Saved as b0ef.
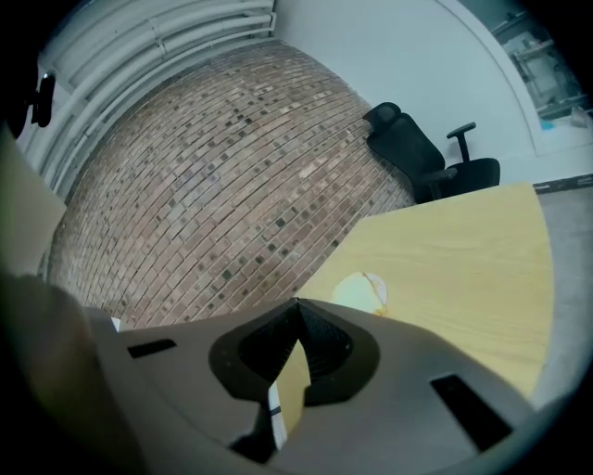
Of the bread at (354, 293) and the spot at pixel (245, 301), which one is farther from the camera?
spot at pixel (245, 301)

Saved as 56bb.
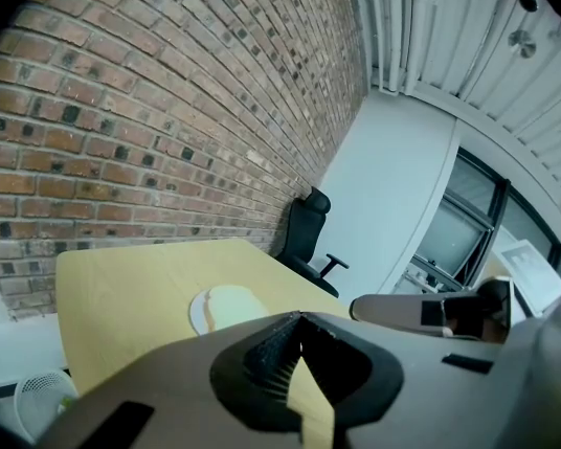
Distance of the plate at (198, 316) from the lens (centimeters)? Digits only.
24.1

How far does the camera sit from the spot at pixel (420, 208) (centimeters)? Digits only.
117.8

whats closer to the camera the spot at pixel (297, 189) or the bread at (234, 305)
bread at (234, 305)

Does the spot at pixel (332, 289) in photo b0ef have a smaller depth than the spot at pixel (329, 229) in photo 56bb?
Yes

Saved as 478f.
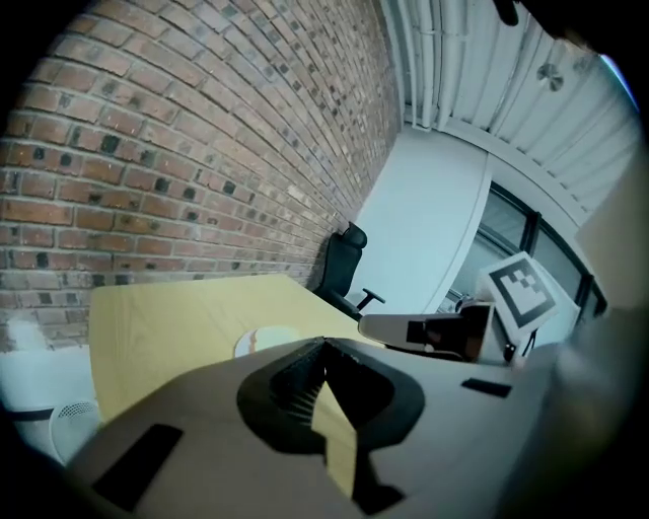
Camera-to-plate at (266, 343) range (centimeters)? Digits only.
26.7

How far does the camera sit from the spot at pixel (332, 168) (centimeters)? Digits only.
86.0

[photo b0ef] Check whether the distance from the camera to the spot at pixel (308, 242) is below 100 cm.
Yes

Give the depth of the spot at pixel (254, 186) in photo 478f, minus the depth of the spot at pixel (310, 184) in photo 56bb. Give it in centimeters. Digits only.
-91.7

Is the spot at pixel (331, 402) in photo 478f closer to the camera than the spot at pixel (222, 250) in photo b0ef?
Yes

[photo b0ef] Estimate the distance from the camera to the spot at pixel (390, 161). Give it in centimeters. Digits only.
77.8

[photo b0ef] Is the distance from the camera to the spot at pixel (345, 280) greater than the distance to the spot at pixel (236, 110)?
No

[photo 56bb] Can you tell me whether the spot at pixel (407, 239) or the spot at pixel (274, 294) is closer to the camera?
spot at pixel (274, 294)

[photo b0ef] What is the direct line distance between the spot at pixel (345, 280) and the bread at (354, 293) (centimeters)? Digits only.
6.9

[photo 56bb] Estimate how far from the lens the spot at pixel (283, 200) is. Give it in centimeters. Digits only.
120.2

